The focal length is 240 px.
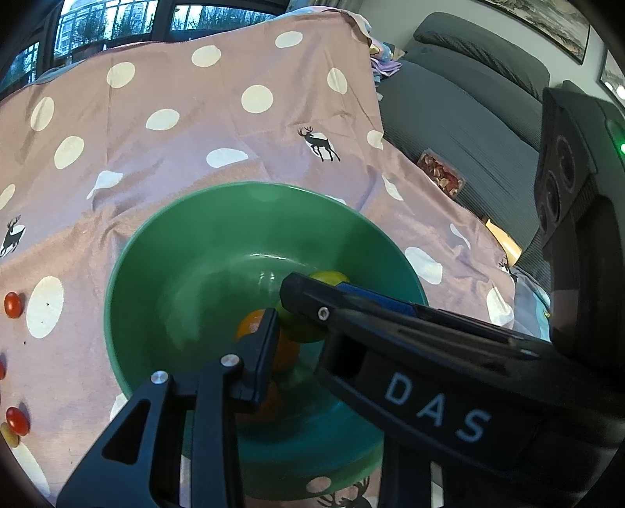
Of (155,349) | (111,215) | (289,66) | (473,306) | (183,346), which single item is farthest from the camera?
(289,66)

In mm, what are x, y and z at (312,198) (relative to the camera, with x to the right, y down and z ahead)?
(-1, -50, 202)

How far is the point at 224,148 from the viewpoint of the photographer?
0.351m

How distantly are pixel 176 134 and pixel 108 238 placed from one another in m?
0.263

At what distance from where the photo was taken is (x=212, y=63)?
35.5cm

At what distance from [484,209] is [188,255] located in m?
0.602

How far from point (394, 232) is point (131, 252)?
33.3cm

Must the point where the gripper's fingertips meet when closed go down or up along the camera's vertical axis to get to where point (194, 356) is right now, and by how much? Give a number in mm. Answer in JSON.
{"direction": "down", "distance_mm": 39}

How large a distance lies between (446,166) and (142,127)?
640 mm

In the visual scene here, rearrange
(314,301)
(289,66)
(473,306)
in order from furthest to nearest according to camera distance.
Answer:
(289,66) → (473,306) → (314,301)

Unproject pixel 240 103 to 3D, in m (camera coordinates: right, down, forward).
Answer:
(-0.148, -0.307, 0.397)

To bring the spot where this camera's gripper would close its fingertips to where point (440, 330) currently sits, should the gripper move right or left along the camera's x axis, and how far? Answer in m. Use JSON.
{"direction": "right", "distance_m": 0.033}

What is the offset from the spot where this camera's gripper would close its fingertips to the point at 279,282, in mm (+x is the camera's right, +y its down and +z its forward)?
(-31, -10, 87)

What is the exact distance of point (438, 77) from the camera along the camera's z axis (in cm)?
53.5

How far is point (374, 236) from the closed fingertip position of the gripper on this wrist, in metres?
0.095

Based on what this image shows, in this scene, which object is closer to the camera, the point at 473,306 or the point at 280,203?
the point at 280,203

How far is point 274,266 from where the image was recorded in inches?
8.80

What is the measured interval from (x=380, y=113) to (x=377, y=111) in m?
0.030

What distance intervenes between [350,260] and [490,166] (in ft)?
1.764

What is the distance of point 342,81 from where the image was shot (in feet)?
1.452

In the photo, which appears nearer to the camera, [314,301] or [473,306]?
[314,301]

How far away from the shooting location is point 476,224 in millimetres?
463

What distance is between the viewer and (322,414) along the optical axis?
0.143 m

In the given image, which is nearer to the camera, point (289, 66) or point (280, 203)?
point (280, 203)

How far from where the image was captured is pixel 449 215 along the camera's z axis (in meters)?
0.476

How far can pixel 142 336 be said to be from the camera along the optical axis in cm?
11.6

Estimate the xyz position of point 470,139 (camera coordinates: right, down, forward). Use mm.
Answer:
(414, -308, 480)
